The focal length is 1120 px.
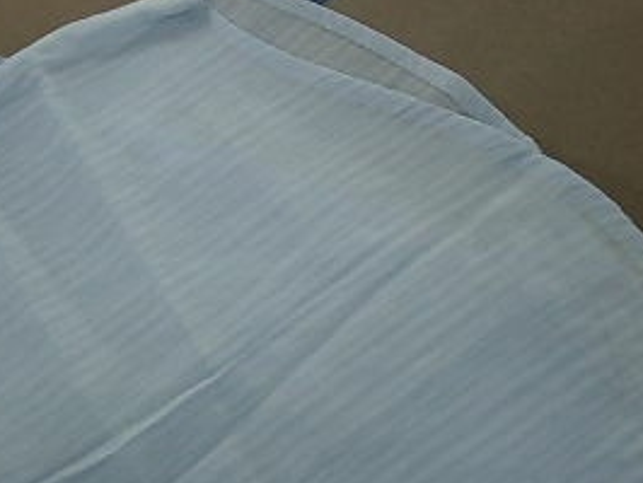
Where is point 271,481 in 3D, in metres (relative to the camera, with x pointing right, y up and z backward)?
(-0.016, -0.078, -0.369)

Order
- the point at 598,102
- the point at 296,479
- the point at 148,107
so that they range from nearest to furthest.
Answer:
the point at 296,479 < the point at 598,102 < the point at 148,107

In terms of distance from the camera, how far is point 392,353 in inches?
14.82

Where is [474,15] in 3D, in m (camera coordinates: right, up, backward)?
(0.057, 0.084, -0.415)

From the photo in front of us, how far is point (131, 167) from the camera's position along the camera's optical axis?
1.361ft

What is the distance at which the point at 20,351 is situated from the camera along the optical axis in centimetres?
39.9

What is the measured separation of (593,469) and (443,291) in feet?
0.237

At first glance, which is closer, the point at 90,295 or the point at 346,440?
the point at 346,440

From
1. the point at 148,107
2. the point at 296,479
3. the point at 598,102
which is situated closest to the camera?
the point at 296,479

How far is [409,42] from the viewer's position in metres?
0.416

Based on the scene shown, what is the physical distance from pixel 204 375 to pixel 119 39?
14.3 centimetres

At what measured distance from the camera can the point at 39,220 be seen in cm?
41.5

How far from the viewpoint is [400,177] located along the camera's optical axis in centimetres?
39.6

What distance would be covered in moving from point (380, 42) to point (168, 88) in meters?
0.083

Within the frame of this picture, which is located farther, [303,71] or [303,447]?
[303,71]

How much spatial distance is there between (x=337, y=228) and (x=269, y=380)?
0.190 ft

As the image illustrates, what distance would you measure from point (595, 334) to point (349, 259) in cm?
8.4

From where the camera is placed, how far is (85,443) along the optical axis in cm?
38.3

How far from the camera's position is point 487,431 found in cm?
36.4

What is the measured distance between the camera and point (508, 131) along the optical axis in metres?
0.395

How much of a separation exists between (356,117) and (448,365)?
97 mm

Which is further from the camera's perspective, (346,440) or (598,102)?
(598,102)

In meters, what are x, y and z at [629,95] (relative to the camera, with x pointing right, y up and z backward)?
(0.107, 0.051, -0.395)
